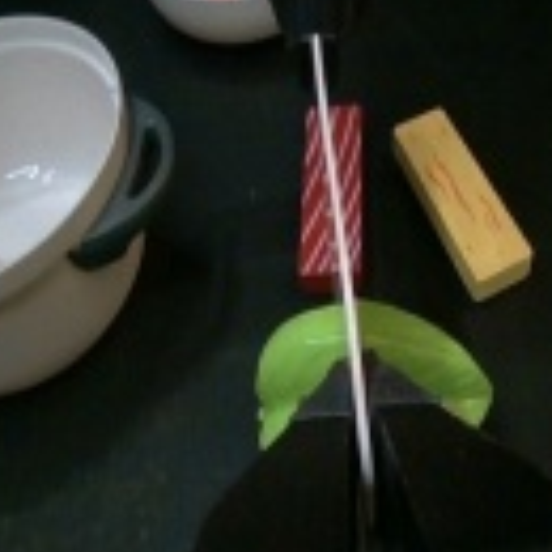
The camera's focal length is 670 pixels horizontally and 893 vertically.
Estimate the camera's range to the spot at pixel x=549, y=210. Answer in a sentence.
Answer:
From where the picture was taken, the spot at pixel x=549, y=210 is about 0.261 m away.
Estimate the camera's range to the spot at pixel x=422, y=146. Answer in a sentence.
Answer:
From where the picture was taken, the spot at pixel x=422, y=146 is about 0.276 m away.
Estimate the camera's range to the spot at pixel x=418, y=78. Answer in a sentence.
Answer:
From where the picture was taken, the spot at pixel x=418, y=78 is about 0.313 m away.
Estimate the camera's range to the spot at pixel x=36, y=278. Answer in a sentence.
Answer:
From where the picture was taken, the spot at pixel x=36, y=278 is about 0.226 m away.
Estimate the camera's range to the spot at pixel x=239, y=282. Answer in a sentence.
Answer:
From where the picture was taken, the spot at pixel x=239, y=282 is about 0.268 m away.
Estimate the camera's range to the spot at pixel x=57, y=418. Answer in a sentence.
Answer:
From where the picture was taken, the spot at pixel x=57, y=418 is about 0.249 m away.
